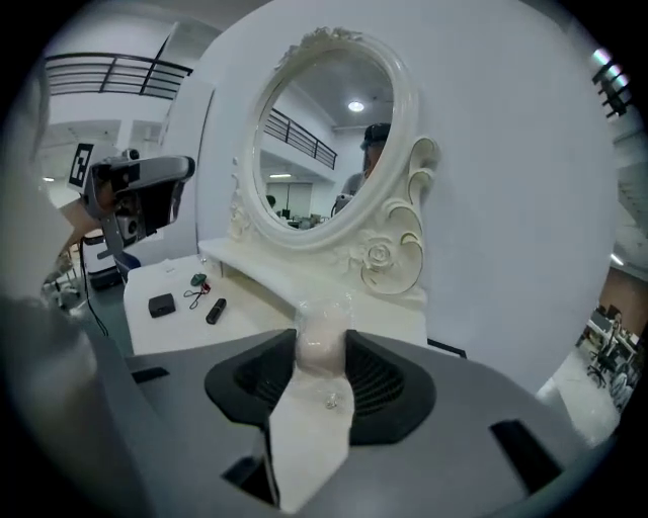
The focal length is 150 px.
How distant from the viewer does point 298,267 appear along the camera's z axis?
1.334 feet

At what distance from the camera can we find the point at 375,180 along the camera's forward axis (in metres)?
0.26

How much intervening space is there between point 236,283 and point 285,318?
0.22 metres

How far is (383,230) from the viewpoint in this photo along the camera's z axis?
0.28 m

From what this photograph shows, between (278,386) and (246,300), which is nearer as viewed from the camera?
(278,386)

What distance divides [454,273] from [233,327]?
17.97 inches

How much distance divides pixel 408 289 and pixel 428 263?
64 millimetres

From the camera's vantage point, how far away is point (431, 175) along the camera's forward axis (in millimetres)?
215

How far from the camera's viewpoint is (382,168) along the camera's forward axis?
252 mm

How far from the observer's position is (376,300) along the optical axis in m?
0.31

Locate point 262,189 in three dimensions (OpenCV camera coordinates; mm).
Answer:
(-216, -227, 478)

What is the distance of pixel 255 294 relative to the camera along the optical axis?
40.4cm

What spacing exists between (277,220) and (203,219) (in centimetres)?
77.6

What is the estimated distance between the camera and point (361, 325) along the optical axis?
0.784 ft

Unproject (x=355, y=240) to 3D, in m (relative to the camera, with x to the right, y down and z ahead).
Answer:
(0.063, -0.033, 0.315)

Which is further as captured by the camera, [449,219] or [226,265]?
[226,265]

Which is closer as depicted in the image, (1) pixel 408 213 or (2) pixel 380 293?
(1) pixel 408 213

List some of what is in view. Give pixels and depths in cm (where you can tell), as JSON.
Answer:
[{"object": "clear cap", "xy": [322, 344]}, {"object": "black lipstick", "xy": [215, 312], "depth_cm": 28.9}, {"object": "black compact", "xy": [160, 305]}]
